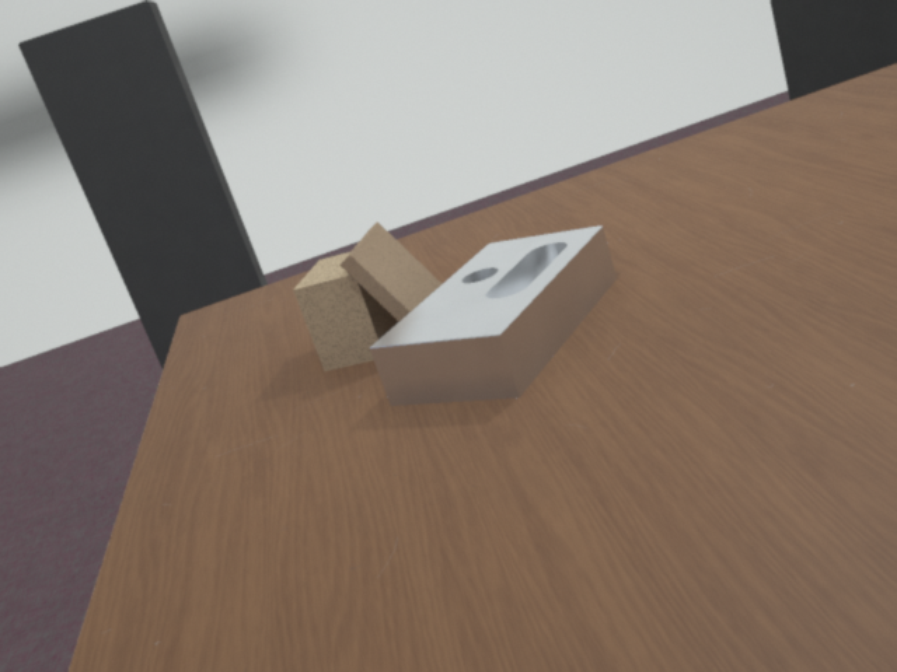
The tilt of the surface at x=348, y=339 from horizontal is 90°.
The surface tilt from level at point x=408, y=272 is 61°.
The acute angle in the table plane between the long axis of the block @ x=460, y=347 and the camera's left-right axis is 62°.
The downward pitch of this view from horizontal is 19°.
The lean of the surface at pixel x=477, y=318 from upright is 90°.
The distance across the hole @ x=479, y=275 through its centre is 0.025 meters.
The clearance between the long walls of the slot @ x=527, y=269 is 0.028 meters.
